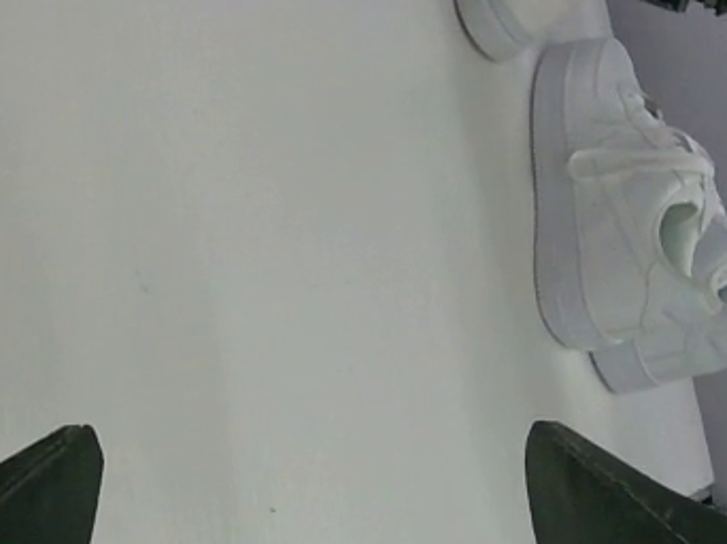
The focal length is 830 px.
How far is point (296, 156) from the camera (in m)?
0.45
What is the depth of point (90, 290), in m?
0.34
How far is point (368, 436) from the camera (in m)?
0.45
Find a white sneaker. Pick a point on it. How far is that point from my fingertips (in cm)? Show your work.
Where the fingertips would meet: pixel (309, 444), depth: about 14.9 cm
White sneaker: pixel (626, 198), depth: about 57.9 cm
Forward = object depth - fingertip depth = 57.9 - 14.9 = 43.0 cm
Right of the fingertips: about 22.4 cm
Down from the fingertips: about -11.6 cm
Straight-line distance = sqrt(forward^2 + right^2 + down^2) = sqrt(43.0^2 + 22.4^2 + (-11.6)^2) = 49.9 cm
